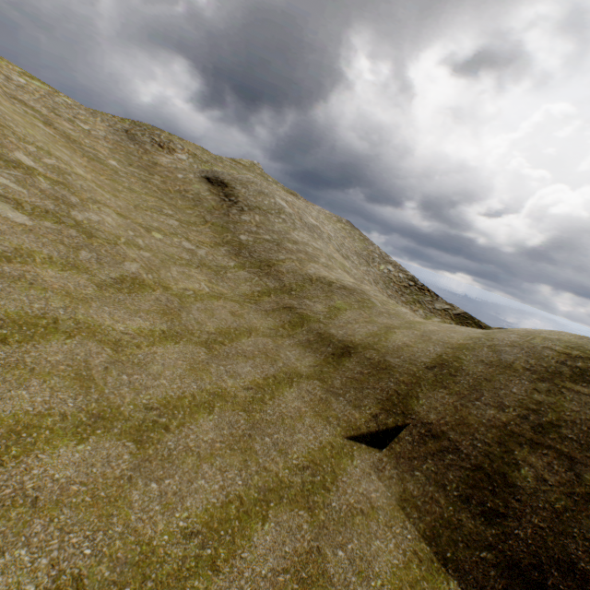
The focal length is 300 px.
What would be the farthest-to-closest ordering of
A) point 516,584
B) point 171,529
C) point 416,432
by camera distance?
1. point 416,432
2. point 516,584
3. point 171,529

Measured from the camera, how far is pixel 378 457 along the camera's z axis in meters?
8.54

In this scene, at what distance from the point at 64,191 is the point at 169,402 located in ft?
39.0

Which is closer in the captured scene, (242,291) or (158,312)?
(158,312)

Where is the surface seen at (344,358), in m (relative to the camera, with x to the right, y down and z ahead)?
(2.05, 2.62, 12.25)

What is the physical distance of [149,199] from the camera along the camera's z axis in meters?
20.9

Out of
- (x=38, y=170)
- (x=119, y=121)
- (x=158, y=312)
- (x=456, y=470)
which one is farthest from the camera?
(x=119, y=121)

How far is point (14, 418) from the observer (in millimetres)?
5898

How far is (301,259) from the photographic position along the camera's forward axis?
21.3 metres

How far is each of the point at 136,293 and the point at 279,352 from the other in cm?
606

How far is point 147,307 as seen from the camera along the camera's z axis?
11156 mm

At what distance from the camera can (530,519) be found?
7168 mm

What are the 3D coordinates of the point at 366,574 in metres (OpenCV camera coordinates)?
(1.49, 5.85, 6.16)

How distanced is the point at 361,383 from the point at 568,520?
597cm

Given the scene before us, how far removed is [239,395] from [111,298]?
5.76 metres

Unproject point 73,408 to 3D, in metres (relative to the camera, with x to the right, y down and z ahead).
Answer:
(-5.05, 2.59, 6.72)

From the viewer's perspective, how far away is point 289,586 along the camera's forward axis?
5.68 meters

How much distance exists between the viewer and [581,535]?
6848mm

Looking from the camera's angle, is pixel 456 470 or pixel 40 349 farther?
pixel 456 470

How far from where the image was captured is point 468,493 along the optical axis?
304 inches

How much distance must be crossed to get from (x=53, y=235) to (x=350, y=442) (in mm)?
12722

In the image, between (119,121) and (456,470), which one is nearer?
(456,470)

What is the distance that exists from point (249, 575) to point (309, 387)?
5.42 m
